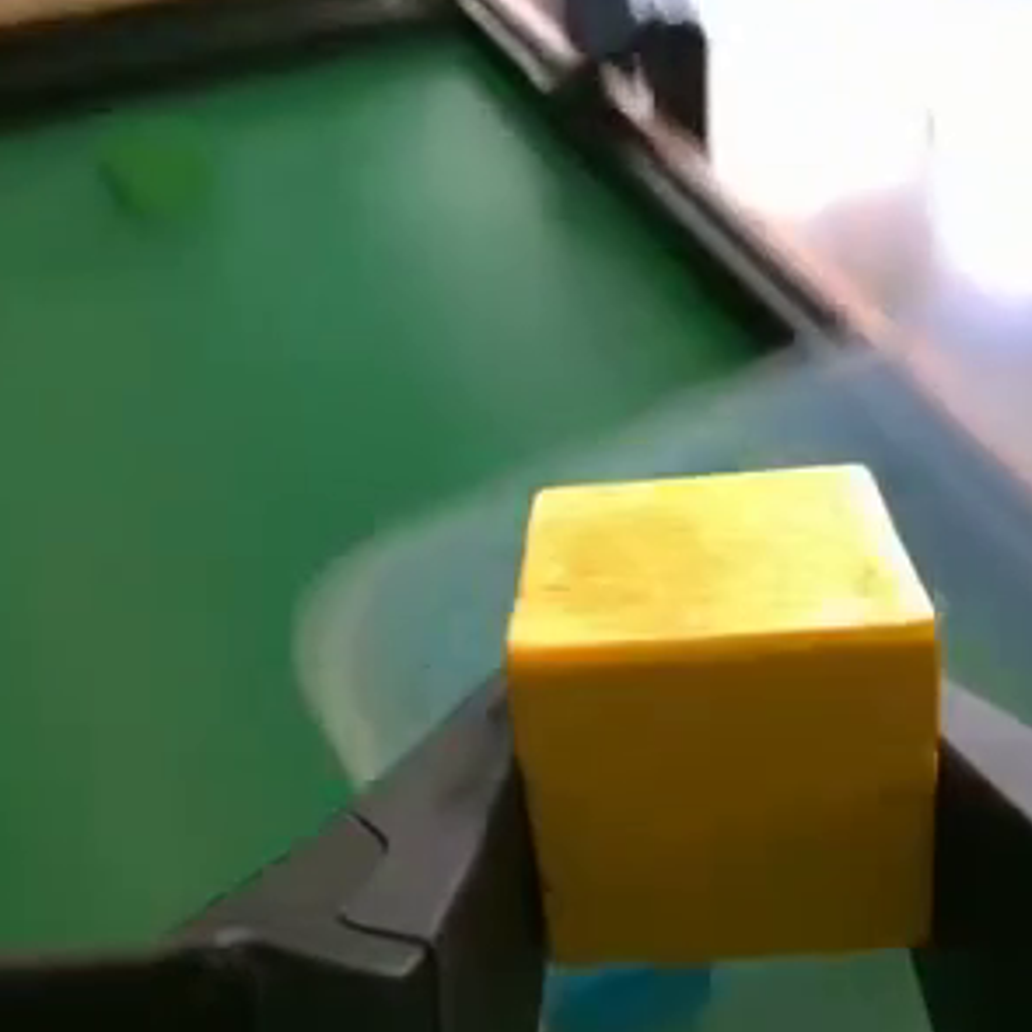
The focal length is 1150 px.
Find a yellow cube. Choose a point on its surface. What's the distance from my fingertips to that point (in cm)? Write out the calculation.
Where the fingertips would meet: pixel (732, 716), depth ~ 10.9 cm
Yellow cube: pixel (729, 708), depth ~ 8.2 cm
Forward = object depth - fingertip depth = 8.2 - 10.9 = -2.7 cm
Right of the fingertips ~ -0.3 cm
Down from the fingertips ~ -0.5 cm
Straight-line distance = sqrt(forward**2 + right**2 + down**2) = sqrt((-2.7)**2 + (-0.3)**2 + (-0.5)**2) = 2.8 cm
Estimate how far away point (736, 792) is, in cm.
8.5
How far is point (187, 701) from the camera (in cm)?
26.8
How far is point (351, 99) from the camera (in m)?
0.488
